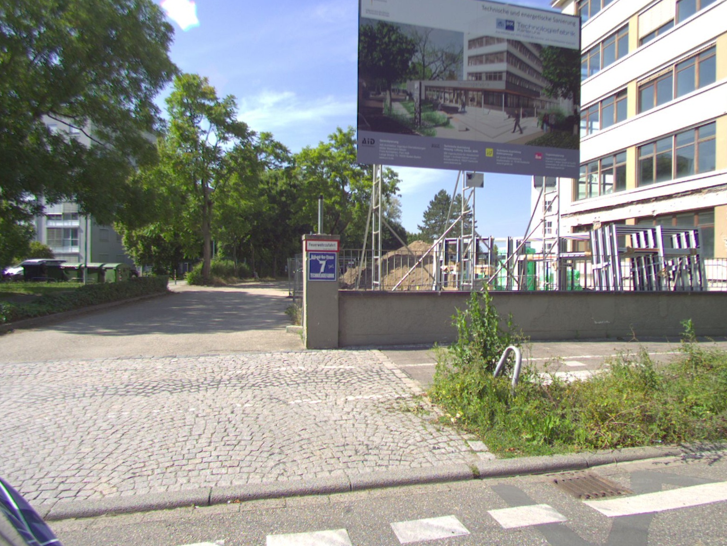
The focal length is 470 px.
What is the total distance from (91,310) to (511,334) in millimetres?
13694

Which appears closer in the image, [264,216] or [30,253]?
[264,216]

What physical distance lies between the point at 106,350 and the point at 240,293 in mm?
19538

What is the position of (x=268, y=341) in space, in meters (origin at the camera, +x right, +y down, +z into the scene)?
(-1.77, 1.24, 8.89)

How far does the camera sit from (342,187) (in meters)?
33.6

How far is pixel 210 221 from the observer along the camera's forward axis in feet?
111

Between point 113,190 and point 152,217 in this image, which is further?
point 152,217

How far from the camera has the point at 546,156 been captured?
32.4 feet

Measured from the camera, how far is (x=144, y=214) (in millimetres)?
19596

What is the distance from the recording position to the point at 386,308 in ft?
28.3

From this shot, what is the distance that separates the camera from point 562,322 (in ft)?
30.7

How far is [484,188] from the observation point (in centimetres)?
954

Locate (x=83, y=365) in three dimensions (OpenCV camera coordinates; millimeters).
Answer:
(-4050, 1307, 6983)

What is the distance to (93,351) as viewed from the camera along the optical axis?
8.05 meters

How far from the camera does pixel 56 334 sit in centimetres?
984

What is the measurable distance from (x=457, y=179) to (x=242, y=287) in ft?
87.4

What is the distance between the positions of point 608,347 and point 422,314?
3.38 metres

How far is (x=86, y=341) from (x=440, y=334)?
665 centimetres

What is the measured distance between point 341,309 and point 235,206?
104 ft

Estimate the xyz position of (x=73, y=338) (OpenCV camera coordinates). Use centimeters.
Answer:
(-564, 124, 937)

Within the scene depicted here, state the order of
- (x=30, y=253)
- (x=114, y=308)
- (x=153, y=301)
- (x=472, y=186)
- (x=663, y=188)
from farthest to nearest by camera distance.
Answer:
(x=30, y=253) > (x=663, y=188) > (x=153, y=301) > (x=114, y=308) > (x=472, y=186)

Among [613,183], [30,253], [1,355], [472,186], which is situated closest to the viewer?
[1,355]

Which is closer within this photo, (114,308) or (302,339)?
(302,339)
